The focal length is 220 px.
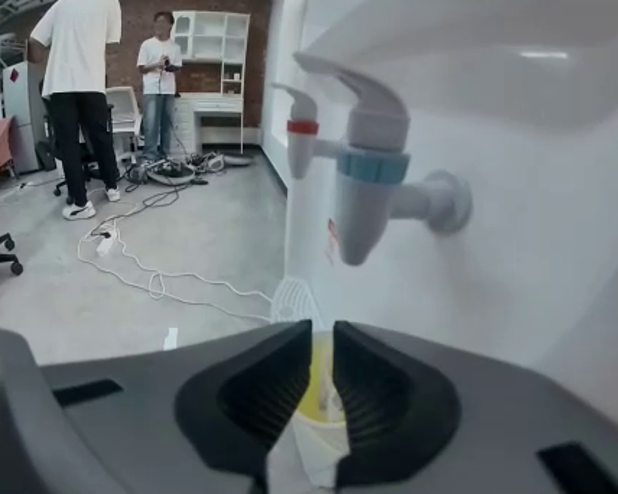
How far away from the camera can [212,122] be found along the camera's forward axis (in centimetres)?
270.6

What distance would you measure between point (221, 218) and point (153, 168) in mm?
1046

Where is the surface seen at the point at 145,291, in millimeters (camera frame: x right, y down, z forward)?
(-710, 210, 841)

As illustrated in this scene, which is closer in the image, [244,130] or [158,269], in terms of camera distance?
[158,269]

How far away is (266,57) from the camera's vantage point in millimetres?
2245

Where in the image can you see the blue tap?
[366,182]

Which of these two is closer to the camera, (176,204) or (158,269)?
(158,269)

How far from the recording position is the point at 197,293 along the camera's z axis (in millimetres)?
886

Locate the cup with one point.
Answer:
[315, 405]

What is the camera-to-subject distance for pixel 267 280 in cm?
100.2

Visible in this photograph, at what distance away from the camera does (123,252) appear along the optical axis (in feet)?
3.254

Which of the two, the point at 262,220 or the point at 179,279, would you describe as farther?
the point at 262,220

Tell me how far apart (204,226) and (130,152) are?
81.95 inches

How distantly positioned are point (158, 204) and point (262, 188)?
87.1 centimetres

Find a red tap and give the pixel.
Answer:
(302, 127)

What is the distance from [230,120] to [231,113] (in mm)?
289

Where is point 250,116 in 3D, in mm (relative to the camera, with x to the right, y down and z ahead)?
(-883, -1880, 2784)

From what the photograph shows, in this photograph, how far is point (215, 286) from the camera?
93.7 cm

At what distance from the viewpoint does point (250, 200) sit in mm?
1675

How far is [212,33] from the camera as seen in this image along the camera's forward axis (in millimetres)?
1896
